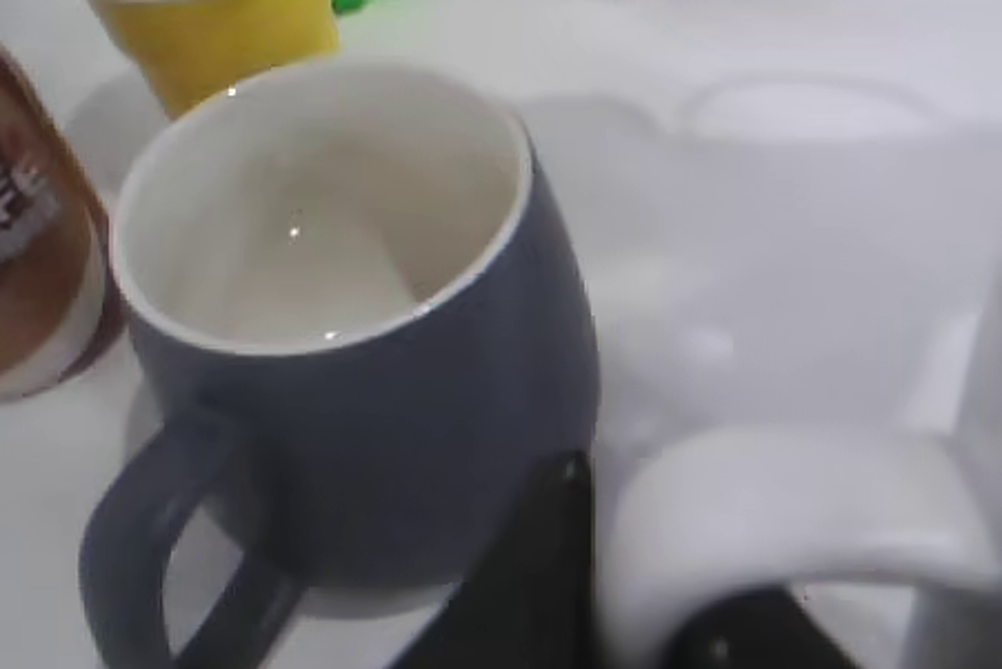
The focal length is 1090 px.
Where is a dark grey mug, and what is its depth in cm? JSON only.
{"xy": [347, 267], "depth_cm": 25.6}
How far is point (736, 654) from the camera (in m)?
0.079
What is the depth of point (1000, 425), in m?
0.083
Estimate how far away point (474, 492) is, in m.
0.207
